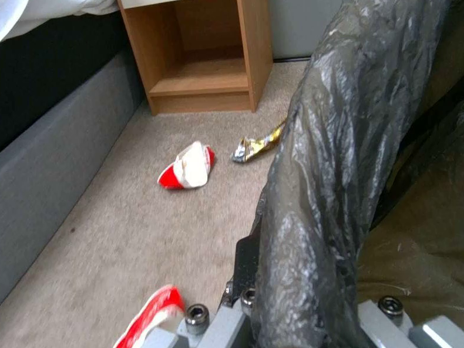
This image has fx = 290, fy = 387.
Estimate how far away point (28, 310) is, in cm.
54.4
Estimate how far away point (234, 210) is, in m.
0.66
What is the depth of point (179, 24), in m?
1.07
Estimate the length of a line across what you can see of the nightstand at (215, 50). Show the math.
Physical span ≈ 44.1 cm
Opposite edges: (134, 53), (270, 49)
Span in the image = √((270 − 134)² + (53 − 49)²) = 136 px
